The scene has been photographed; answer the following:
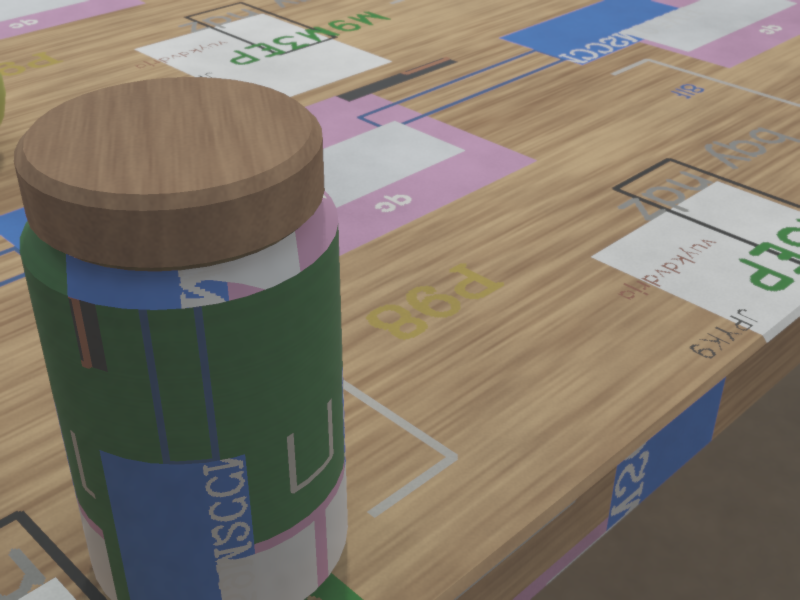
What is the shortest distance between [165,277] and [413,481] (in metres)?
0.116

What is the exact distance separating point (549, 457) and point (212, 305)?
13.2cm

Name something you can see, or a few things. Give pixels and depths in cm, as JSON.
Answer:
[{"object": "jar", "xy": [191, 334], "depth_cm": 18.0}]

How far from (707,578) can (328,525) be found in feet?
3.148

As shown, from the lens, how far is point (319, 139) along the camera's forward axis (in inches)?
7.53

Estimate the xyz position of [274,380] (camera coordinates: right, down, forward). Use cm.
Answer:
(-2.4, 1.5, 19.4)

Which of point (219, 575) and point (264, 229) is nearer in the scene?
point (264, 229)

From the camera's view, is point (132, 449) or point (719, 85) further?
point (719, 85)

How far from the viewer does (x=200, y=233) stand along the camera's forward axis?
6.80 inches

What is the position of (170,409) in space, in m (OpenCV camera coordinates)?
(-0.042, 0.020, 0.189)

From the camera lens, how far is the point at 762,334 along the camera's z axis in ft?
1.079

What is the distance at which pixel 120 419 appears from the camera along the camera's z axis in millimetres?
192

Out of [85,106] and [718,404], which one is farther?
[718,404]

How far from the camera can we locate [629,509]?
30.0cm

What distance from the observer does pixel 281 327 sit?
0.620 feet

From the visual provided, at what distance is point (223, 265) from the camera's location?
18.0cm

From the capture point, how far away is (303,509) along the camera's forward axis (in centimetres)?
21.7

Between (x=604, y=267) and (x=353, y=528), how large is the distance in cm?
15.1
